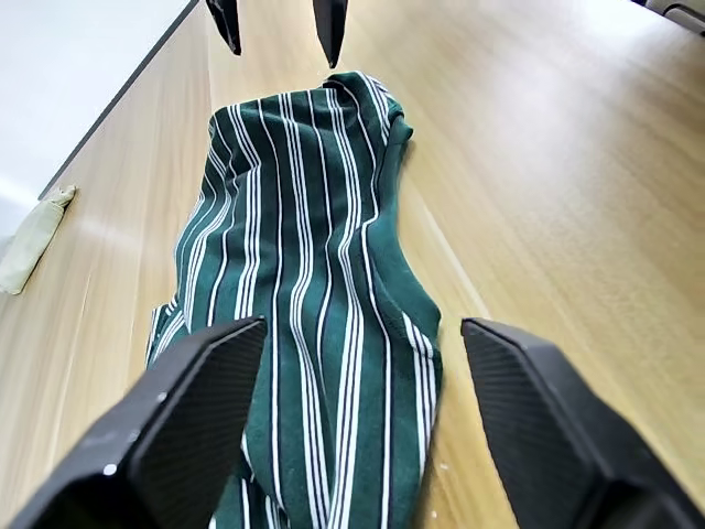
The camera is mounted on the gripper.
point-to-point distance the point at x=463, y=313–the point at x=392, y=119 (inches): 6
the point at x=255, y=195 ↔ the point at x=112, y=87 distance (inches): 29
camera-nearest of the point at x=414, y=506 and the point at x=112, y=87: point at x=414, y=506
the point at x=275, y=52 to the point at x=74, y=281 dist (inches): 16
foreground pick, the point at x=275, y=52 vs the point at x=74, y=281: point at x=275, y=52
the point at x=392, y=119 distance from lens (inches): 9
